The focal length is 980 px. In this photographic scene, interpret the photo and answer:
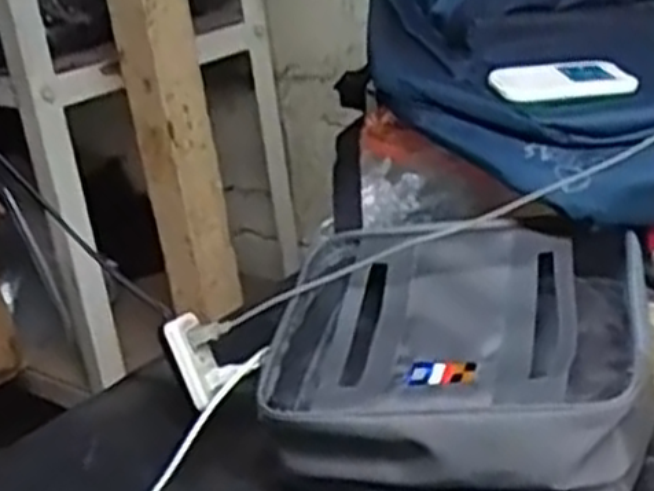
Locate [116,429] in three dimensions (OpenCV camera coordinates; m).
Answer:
(-0.189, 0.165, 0.888)

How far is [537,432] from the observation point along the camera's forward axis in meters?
0.63

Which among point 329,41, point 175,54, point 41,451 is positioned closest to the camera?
point 41,451

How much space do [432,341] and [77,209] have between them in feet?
2.39

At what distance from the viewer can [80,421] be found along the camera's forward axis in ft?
2.94

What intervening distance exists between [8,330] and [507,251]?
0.85m

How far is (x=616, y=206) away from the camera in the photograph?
0.75m

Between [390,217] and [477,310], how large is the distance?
0.17 metres

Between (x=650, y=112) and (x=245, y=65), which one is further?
(x=245, y=65)

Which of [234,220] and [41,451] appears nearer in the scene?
[41,451]

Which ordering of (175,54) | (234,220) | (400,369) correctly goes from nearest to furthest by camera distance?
(400,369) → (175,54) → (234,220)

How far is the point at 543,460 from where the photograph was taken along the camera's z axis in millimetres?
635

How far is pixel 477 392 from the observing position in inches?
25.98

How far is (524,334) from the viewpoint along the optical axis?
71.3 cm

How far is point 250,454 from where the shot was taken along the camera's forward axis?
2.663 ft

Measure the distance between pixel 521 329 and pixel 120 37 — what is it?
0.66 m

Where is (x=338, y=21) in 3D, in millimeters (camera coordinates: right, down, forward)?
(18, -338, 1485)

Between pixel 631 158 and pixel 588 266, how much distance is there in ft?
0.30

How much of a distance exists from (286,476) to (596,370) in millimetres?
254

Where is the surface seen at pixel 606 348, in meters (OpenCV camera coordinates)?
(0.209, 0.077, 0.722)

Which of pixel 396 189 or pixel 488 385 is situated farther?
pixel 396 189

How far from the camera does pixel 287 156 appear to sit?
161.8 centimetres

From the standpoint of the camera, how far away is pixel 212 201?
123.3 centimetres
